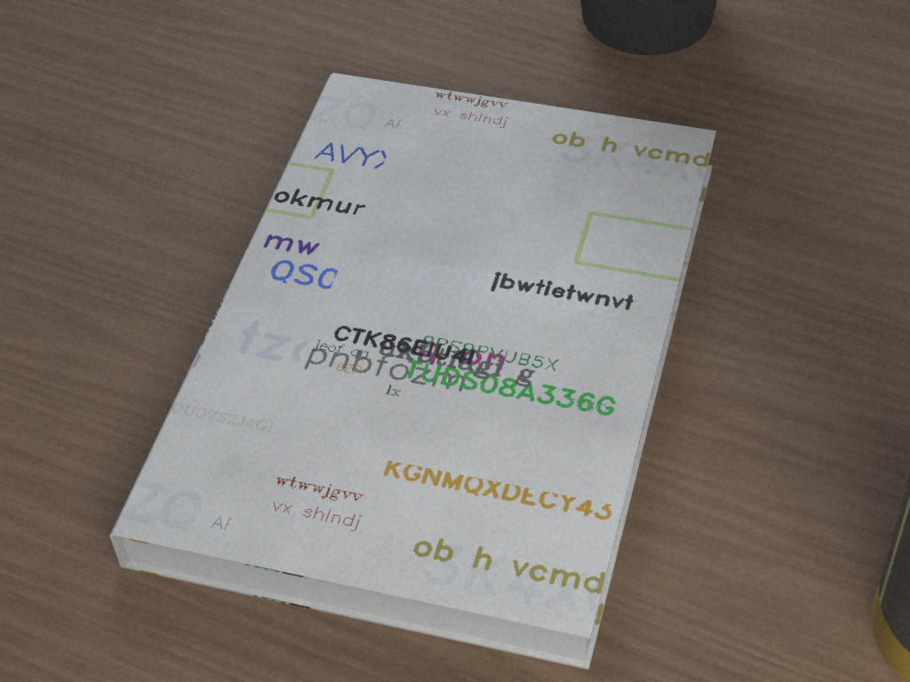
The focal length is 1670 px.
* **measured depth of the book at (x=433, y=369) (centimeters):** 55
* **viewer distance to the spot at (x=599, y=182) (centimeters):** 60
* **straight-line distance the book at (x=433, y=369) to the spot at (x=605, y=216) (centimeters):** 9
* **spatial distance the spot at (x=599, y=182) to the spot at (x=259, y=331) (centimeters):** 14
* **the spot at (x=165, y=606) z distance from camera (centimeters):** 51
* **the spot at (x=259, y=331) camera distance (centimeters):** 56
